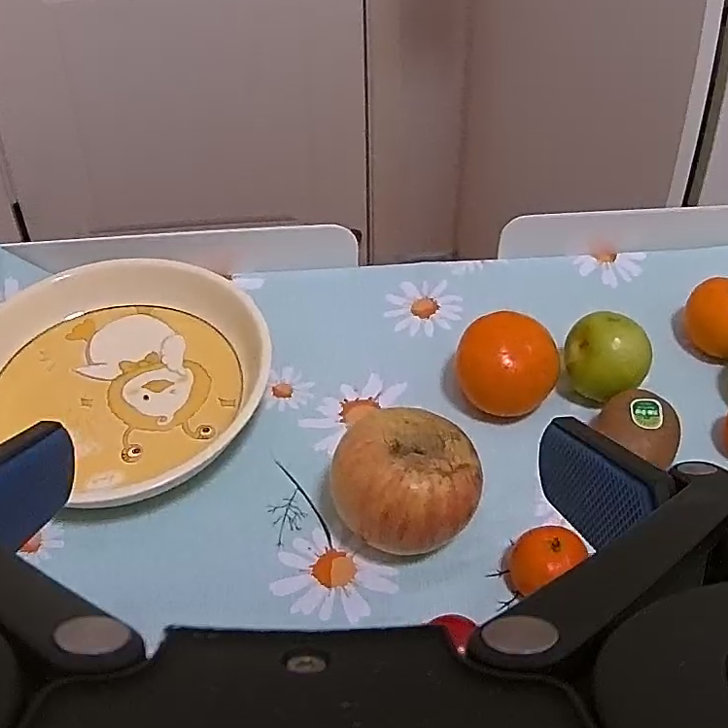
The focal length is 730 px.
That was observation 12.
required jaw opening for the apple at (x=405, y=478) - 0.07 meters.
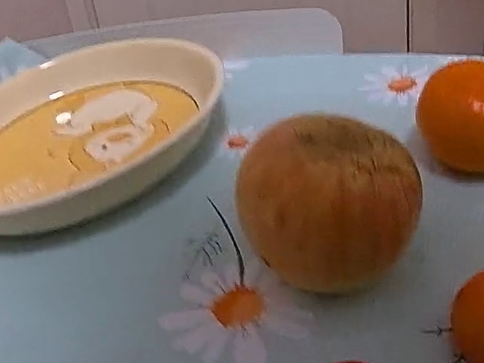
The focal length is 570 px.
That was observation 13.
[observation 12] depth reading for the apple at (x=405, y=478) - 0.31 meters.
